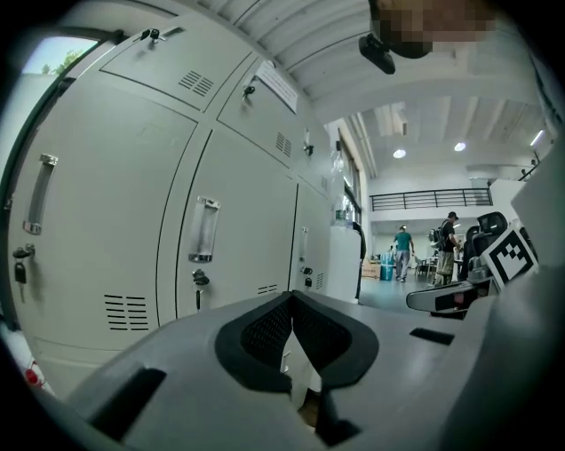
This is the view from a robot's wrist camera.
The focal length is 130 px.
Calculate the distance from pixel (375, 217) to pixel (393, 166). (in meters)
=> 2.423
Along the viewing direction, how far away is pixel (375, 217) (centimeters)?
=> 496.7
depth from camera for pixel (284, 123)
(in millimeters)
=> 387
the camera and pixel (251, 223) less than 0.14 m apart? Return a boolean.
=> false
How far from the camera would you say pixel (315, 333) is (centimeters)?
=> 7.2
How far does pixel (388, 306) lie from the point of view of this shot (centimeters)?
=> 158.8
